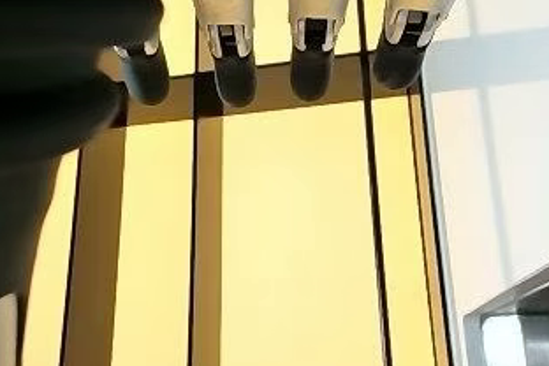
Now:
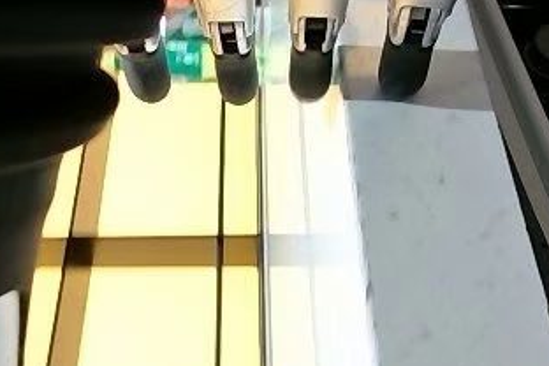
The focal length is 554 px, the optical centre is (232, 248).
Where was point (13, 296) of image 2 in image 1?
on the gripper
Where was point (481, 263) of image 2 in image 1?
out of view
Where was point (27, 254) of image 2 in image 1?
on the gripper
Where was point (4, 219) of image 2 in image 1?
on the gripper
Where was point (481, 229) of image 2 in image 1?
out of view
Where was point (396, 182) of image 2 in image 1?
out of view
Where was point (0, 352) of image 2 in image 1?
on the gripper
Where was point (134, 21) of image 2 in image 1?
on the gripper
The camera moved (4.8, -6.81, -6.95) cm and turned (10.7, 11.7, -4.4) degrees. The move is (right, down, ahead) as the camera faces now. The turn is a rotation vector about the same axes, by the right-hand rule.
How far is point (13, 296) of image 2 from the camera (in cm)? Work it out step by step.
Match in image 1: it moves with the camera, so can't triangulate
Depth ≈ 7.6 cm
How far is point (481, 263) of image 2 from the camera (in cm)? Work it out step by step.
Match in image 1: out of view, so can't triangulate
Depth ≈ 11.9 cm
